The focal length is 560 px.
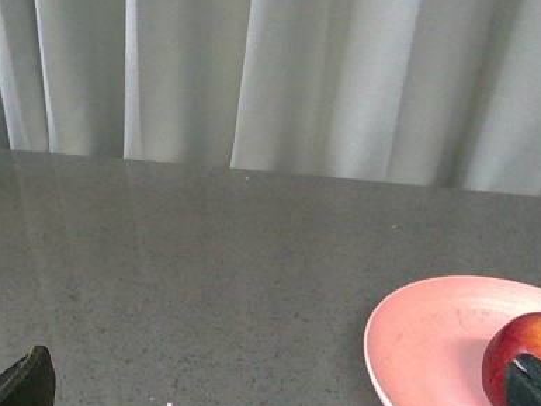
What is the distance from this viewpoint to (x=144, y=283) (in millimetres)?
526

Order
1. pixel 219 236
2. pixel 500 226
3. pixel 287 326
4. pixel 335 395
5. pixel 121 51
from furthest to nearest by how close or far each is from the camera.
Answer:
pixel 121 51, pixel 500 226, pixel 219 236, pixel 287 326, pixel 335 395

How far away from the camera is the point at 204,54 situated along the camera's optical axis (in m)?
0.72

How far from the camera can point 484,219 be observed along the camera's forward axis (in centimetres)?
68.2

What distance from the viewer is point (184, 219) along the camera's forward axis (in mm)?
645

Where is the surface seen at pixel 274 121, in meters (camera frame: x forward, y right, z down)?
(0.733, 0.004, -0.103)

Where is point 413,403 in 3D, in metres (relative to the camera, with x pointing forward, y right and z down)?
(0.405, 0.104, 0.146)

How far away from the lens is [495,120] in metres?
0.72

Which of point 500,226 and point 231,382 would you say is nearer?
point 231,382

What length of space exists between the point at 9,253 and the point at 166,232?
0.17 metres

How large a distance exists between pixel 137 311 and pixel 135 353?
0.185ft

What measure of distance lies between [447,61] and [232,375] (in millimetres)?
457

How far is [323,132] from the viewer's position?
759mm

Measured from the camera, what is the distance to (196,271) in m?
0.55

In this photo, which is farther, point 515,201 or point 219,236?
point 515,201

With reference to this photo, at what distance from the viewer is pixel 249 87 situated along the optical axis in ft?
2.31

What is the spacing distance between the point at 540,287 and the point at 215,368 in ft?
1.09

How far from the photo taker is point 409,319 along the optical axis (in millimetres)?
483

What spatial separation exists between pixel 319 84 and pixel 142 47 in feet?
0.73

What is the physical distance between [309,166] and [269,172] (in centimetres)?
5.6

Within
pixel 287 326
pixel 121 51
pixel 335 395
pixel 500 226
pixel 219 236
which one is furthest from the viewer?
pixel 121 51

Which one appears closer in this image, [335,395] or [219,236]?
[335,395]

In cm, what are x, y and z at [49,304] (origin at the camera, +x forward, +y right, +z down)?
(48.8, -20.0, 9.1)
